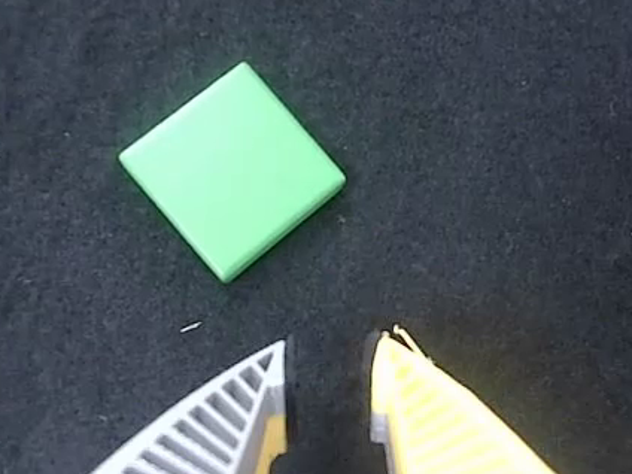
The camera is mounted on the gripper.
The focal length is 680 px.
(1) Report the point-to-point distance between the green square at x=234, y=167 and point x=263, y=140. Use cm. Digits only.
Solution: 0.8
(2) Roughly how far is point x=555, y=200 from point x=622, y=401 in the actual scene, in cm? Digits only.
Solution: 4.7
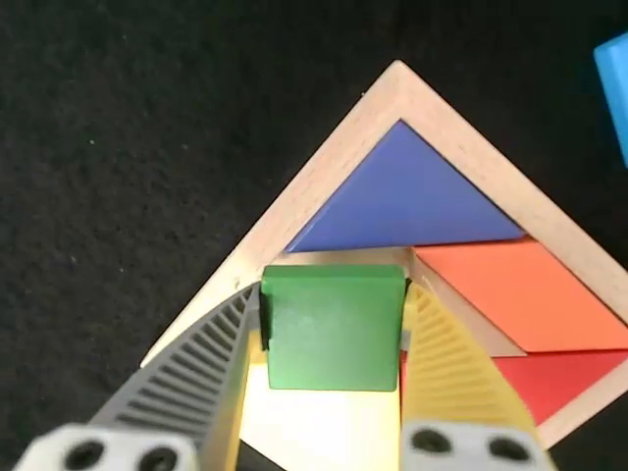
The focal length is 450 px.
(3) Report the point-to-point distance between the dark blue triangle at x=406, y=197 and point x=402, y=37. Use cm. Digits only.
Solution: 4.1
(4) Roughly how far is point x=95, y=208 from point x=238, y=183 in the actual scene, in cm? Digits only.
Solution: 4.3
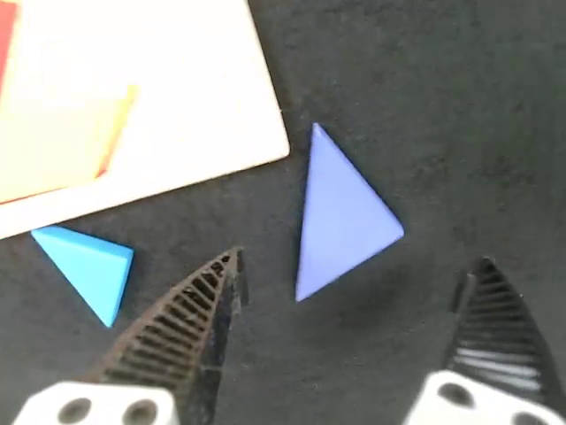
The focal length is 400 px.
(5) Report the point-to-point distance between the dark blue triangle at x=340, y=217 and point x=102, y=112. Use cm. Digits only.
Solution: 8.4
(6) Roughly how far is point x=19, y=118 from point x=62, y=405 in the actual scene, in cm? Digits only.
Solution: 9.2
